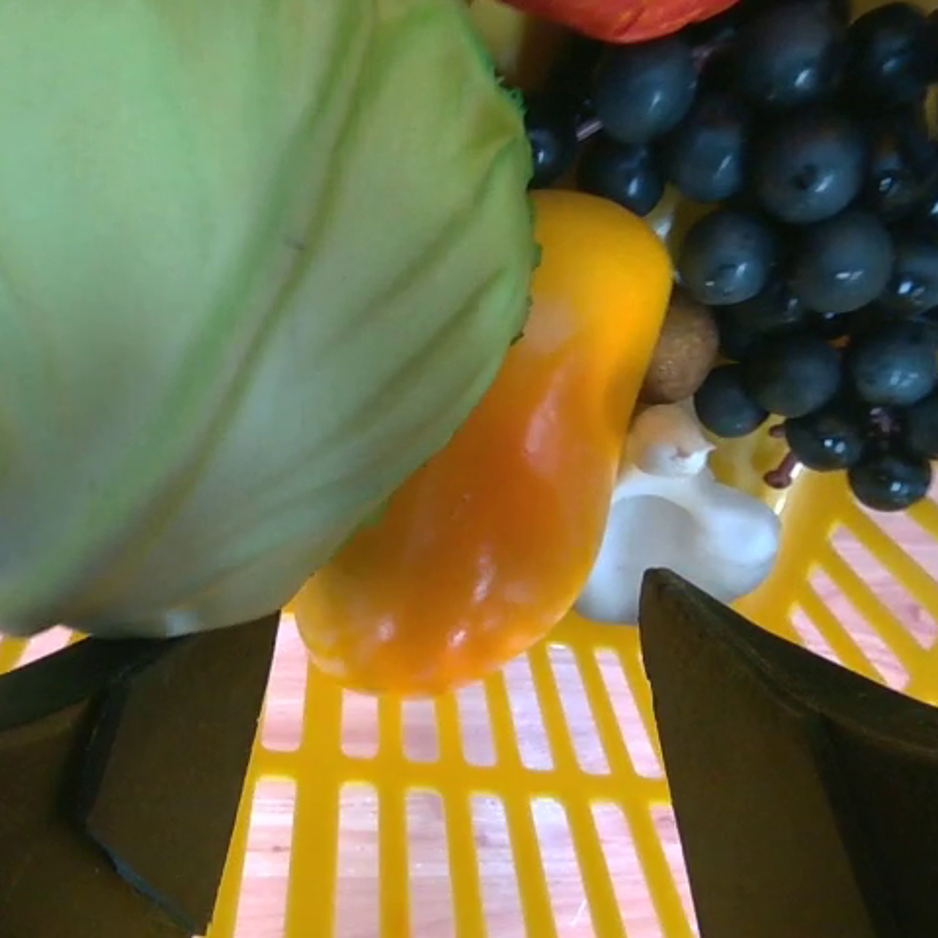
Looking at this frame, should the TCP go left to align with the green cabbage? Yes or no? yes
What lateral correction lines the TCP up with the basket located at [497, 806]? Measure in mm. right by 10 mm
